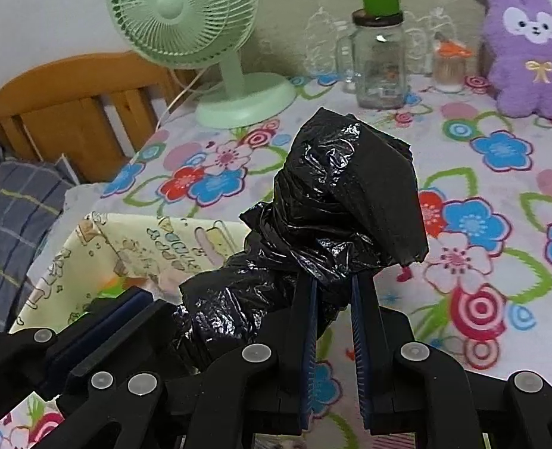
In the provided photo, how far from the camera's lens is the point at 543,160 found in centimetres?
34.5

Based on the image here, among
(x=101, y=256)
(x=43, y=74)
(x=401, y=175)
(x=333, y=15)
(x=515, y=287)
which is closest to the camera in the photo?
(x=401, y=175)

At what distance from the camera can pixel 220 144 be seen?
506 millimetres

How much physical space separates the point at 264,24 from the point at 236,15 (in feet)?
0.717

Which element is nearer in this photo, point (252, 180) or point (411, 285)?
point (411, 285)

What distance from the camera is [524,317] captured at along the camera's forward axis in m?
0.232

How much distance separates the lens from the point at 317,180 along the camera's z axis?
10.4cm

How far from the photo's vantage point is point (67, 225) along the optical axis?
58.3cm

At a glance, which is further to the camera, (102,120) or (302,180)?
(102,120)

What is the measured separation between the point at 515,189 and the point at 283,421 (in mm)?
366

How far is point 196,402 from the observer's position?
0.067 m

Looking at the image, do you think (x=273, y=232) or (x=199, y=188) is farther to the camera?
(x=199, y=188)

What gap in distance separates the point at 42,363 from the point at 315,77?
2.004 feet

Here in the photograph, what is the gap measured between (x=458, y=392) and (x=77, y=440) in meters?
0.076

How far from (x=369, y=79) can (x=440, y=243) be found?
10.34 inches

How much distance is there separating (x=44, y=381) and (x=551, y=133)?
1.804 ft

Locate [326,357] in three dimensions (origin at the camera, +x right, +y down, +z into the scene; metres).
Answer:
(0.035, 0.099, 0.258)

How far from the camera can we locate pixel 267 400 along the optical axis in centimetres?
7.2

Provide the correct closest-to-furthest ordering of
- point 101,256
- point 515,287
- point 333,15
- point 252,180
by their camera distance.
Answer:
point 515,287
point 101,256
point 252,180
point 333,15

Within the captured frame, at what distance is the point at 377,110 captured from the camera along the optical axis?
488 millimetres

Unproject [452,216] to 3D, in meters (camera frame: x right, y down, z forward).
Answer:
(0.168, -0.005, 0.324)

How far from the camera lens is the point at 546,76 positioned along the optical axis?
365mm

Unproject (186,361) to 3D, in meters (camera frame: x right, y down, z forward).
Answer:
(-0.033, 0.049, 0.122)
